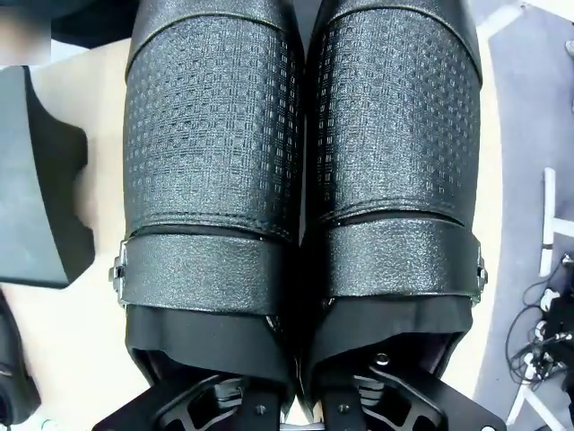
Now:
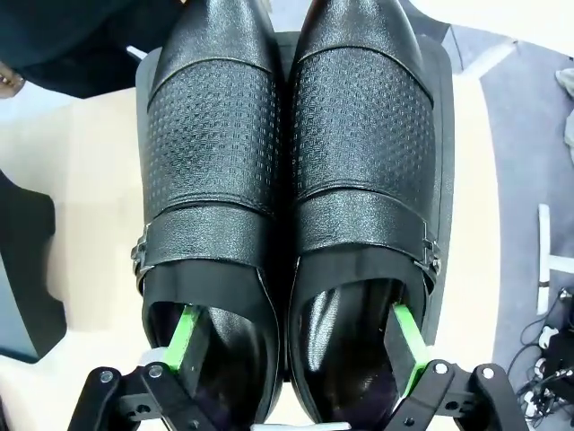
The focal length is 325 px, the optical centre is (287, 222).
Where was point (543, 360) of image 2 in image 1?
[543, 323]
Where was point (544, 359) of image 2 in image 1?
[545, 322]
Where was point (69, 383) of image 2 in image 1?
[94, 313]
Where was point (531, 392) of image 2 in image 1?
[531, 354]
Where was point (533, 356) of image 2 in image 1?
[534, 318]
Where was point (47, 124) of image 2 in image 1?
[79, 66]
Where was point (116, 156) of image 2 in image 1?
hidden
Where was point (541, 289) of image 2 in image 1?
[544, 251]
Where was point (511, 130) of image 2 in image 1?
[519, 93]
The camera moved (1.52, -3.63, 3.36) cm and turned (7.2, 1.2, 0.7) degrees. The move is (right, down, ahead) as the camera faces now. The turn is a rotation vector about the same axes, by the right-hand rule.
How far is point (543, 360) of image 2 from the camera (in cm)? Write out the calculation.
Same point in image 1: (543, 323)
Lens distortion: too large to triangulate
Estimated depth ≈ 108.3 cm
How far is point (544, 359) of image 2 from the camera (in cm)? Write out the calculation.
Same point in image 1: (545, 322)
Lens distortion: too large to triangulate
Estimated depth ≈ 106.9 cm
